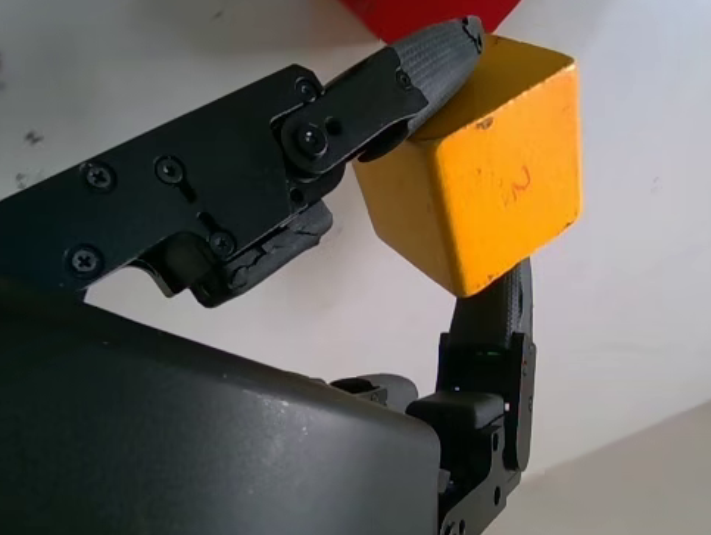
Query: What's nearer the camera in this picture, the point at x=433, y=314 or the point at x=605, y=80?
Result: The point at x=605, y=80.
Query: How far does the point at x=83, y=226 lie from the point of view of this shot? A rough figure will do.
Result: Approximately 7 cm.
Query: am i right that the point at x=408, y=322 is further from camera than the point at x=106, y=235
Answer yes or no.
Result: Yes.
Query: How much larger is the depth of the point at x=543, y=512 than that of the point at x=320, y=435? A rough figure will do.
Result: Approximately 45 cm.
